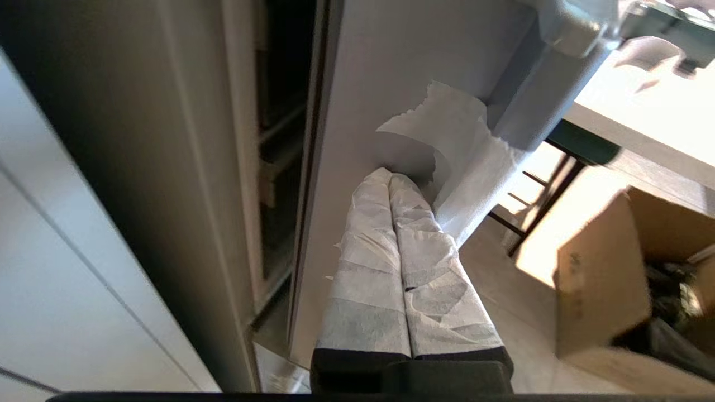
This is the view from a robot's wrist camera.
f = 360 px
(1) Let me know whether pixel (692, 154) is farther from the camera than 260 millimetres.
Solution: Yep.
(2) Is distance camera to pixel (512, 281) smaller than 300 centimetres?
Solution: Yep.
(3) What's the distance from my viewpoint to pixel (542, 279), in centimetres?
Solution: 142.8 centimetres.
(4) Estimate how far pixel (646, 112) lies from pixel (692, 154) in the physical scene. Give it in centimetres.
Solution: 11.4 centimetres.
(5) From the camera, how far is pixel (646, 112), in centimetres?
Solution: 55.8 centimetres.
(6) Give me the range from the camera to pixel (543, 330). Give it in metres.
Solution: 1.303 metres.
